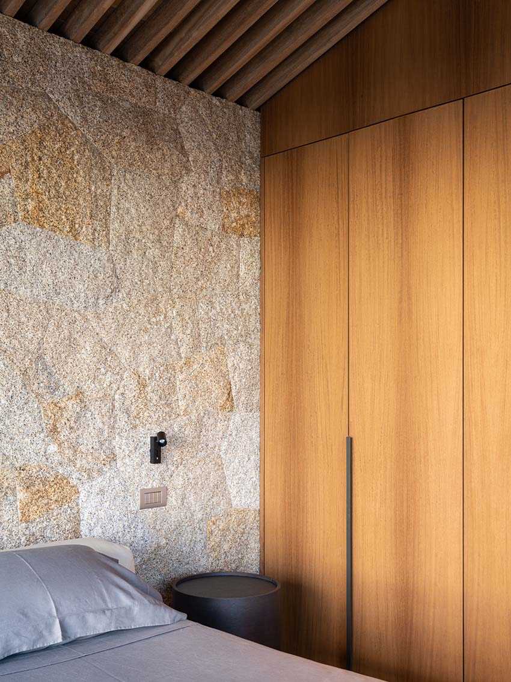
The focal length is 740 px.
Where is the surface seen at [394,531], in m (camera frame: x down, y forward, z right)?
(0.73, 2.82, 0.53)

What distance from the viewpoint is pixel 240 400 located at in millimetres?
3301

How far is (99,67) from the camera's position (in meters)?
2.85

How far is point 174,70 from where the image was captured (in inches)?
122

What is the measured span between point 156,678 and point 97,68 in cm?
217

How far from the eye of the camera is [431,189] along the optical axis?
2744 mm

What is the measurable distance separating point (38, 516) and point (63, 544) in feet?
0.52

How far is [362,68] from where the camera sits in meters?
2.99

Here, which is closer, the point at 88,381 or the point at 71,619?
the point at 71,619

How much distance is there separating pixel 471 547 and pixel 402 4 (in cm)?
205

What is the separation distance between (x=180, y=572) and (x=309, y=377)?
0.97 meters

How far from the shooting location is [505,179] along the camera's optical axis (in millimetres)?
2535

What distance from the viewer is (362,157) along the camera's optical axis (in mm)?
2982

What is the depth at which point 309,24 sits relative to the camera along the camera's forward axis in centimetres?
292

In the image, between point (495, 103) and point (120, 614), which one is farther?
point (495, 103)

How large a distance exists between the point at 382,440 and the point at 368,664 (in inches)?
34.4

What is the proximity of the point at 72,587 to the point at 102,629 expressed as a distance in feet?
0.47

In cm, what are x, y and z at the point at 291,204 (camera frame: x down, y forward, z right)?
(-60, 327, 16)

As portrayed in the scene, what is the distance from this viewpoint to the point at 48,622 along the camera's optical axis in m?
1.97

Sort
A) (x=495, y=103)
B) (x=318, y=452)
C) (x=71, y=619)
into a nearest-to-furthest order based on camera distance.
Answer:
(x=71, y=619), (x=495, y=103), (x=318, y=452)

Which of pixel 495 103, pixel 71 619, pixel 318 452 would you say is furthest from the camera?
pixel 318 452

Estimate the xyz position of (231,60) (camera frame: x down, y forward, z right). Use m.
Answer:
(-1.17, 3.08, -0.10)

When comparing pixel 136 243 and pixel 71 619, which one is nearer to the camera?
pixel 71 619
